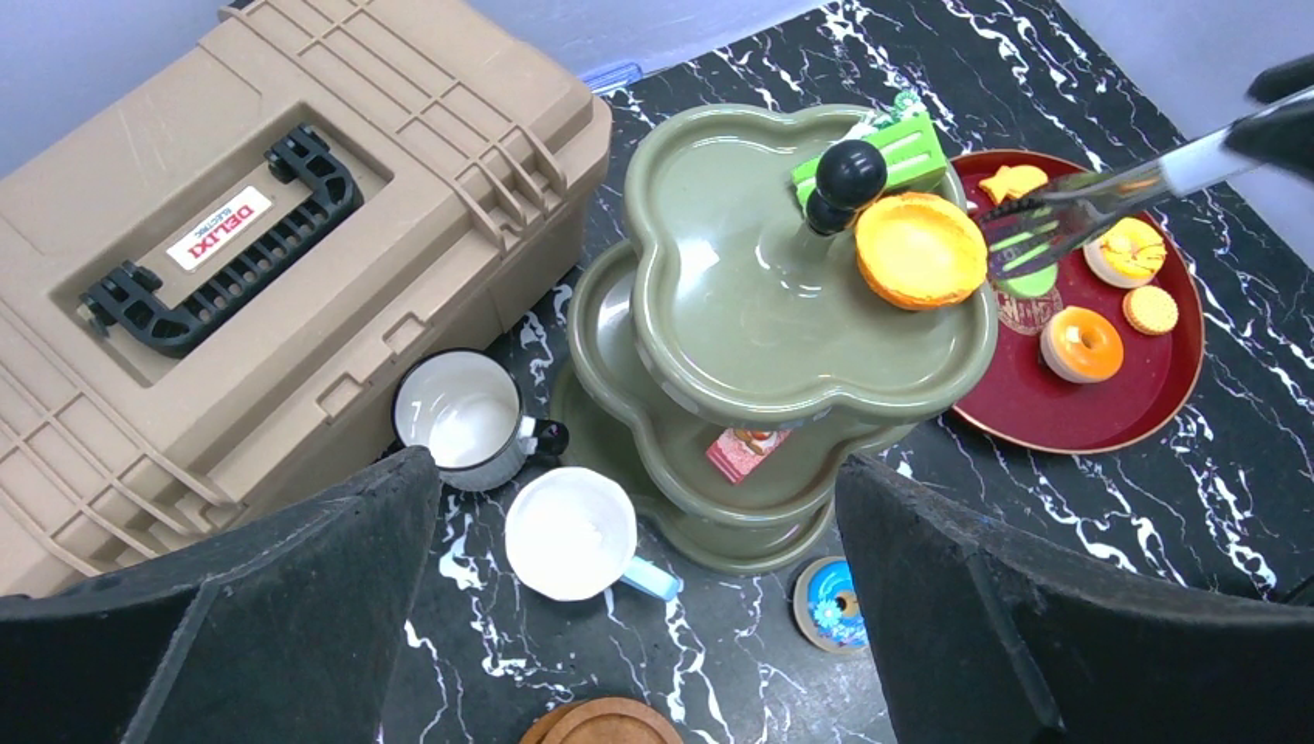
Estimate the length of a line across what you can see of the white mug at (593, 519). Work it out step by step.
True size ≈ 7.6 cm
Edges: (593, 471), (593, 595)
Apparent size = 595 − 471 = 124 px
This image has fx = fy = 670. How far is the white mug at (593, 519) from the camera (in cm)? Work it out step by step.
Depth = focal length × true size / apparent size = 670 × 7.6 / 124 = 41.1 cm
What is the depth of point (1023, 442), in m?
0.561
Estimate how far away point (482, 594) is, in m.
0.511
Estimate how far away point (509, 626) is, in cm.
50.5
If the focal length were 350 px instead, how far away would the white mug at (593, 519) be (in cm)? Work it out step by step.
Depth = focal length × true size / apparent size = 350 × 7.6 / 124 = 21.5 cm
